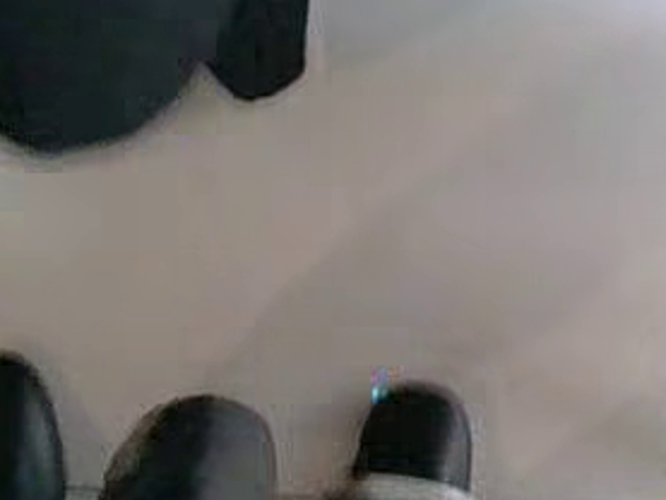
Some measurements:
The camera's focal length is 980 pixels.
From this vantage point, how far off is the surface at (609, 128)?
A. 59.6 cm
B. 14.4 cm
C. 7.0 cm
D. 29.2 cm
A.
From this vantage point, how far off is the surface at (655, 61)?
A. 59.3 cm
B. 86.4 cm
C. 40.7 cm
A.
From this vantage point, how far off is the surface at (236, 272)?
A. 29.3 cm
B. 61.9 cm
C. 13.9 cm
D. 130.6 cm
B.
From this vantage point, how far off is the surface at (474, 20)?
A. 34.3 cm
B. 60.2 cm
B.
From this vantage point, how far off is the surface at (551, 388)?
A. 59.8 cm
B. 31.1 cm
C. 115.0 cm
A.
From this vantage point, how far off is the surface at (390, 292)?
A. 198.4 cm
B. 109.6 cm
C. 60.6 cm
C.
